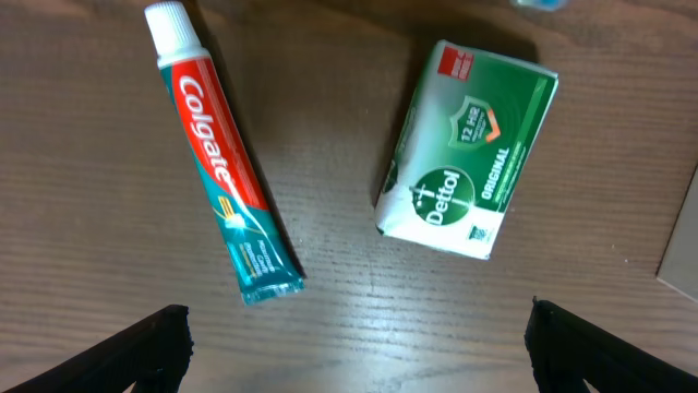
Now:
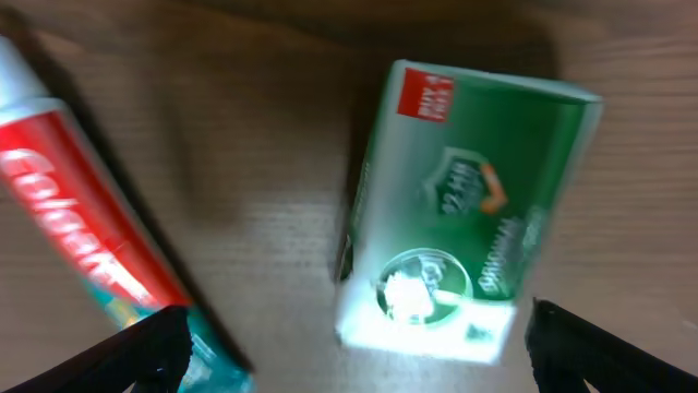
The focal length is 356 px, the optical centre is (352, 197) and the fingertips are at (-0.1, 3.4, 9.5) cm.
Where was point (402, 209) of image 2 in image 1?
[435, 136]
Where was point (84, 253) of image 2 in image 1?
[213, 156]
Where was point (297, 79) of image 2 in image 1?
[366, 53]
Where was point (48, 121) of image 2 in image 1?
[204, 63]
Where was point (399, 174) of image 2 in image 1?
[436, 112]
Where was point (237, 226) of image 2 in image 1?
[307, 157]
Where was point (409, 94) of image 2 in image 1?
[446, 61]
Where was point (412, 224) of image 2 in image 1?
[441, 147]
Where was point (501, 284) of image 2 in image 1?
[495, 196]
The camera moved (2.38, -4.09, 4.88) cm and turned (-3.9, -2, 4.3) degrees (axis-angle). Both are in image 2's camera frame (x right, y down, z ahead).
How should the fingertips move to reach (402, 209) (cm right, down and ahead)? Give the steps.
Match in image 1: (435, 136)
Lens distortion: small
With the camera's turn undone = (435, 136) rotated by (3.9, 2, -4.3) degrees = (444, 103)
Shift in y = 103 - 209 = -106 px
Pixels from centre = 103 - 197 = -94 px
Depth = (focal length × move down - pixels from centre × move ahead) / shift = (356 × (-4.09) - (-94) × 4.88) / (-106) = (-1456.04 - (-458.72)) / (-106) = -997.32 / (-106) = 9.4 cm
Right of the camera = (x - centre x) × depth / focal length = (402 - 352) × 9.4 / 356 = 1.3 cm
Down from the camera = (y - centre y) × depth / focal length = (209 - 197) × 9.4 / 356 = 0.3 cm
Offset = (right, down, depth) - fingertips = (1.3, 0.3, 9.4) - (-0.1, 3.4, 9.5) = (1.4, -3.1, -0.1) cm
Between the fingers? no
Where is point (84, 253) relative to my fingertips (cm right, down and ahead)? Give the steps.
Match in image 1: (213, 156)
Lens distortion: small
With the camera's turn undone = (213, 156) rotated by (3.9, 2, -4.3) degrees = (222, 142)
Shift in x = 222 - 84 = 138 px
Pixels from centre = 222 - 352 = -130 px
Depth = (focal length × move right - pixels from centre × move ahead) / shift = (356 × 2.38 - (-130) × 4.88) / 138 = (847.28 - (-634.4)) / 138 = 1481.68 / 138 = 10.7 cm
Right of the camera = (x - centre x) × depth / focal length = (84 - 352) × 10.7 / 356 = -8.1 cm
Down from the camera = (y - centre y) × depth / focal length = (253 - 197) × 10.7 / 356 = 1.7 cm
Offset = (right, down, depth) - fingertips = (-8.1, 1.7, 10.7) - (-0.1, 3.4, 9.5) = (-8.0, -1.7, 1.2) cm
Between the fingers? no
